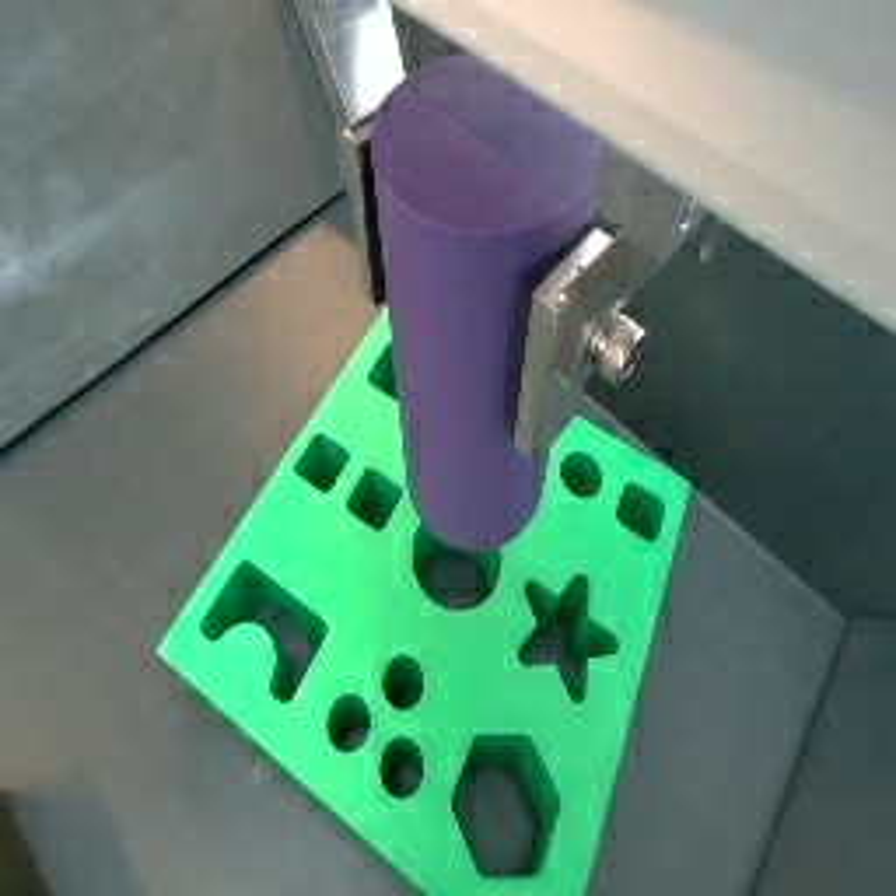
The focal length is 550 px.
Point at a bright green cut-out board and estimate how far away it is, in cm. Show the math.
Pixel: (323, 551)
Edge pixels: (258, 498), (624, 731)
Size in the image = √((624 − 258)² + (731 − 498)²) = 434 px
True size ≈ 22.7 cm
Distance = focal length × true size ÷ size in the image = 550 × 22.7 ÷ 434 = 28.8 cm
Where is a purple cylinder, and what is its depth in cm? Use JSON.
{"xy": [481, 183], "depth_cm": 11.4}
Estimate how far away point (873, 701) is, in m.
0.32
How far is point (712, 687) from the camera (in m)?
0.34
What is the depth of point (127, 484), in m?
0.39
